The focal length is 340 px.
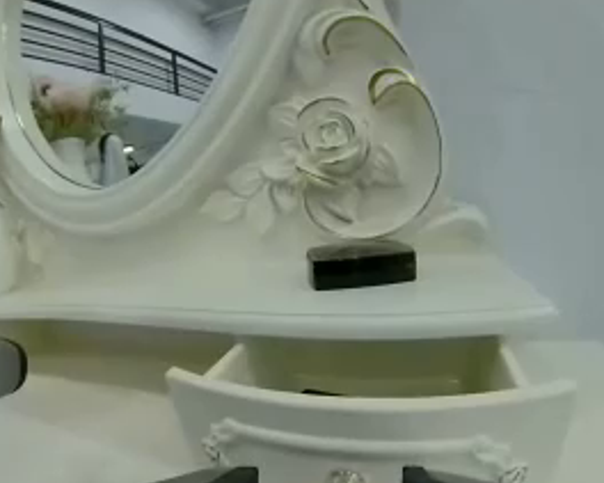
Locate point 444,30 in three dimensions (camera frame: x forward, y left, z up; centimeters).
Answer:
(28.7, -12.7, 19.8)

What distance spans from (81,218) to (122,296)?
157mm

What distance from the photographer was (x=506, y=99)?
10.96 inches

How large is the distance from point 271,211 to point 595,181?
29.9 centimetres

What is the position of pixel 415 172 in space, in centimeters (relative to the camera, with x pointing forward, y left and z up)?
(25.8, -8.6, 5.4)

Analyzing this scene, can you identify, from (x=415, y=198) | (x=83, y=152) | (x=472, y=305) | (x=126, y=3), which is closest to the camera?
(x=472, y=305)

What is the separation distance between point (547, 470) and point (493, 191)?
245mm

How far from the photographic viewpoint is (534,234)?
0.923ft

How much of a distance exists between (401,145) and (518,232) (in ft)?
0.457

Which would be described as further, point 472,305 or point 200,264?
point 200,264

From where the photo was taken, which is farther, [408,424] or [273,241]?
[273,241]

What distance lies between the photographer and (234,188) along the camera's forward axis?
31.1cm

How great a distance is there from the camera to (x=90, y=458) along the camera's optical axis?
18.6 cm

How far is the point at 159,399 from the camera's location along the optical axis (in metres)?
0.260

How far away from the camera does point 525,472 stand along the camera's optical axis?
10.0 centimetres

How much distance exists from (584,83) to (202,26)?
18.061 ft

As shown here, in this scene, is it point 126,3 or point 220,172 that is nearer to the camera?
point 220,172

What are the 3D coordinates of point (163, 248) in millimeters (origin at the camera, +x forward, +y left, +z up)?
(346, 142, -5)

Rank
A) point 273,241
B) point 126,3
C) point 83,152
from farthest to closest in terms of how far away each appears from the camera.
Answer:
point 126,3 → point 83,152 → point 273,241

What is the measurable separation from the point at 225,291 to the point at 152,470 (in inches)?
4.94

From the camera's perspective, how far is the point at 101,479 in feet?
0.548

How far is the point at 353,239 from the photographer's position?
0.276 metres

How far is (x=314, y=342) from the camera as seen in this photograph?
0.191m
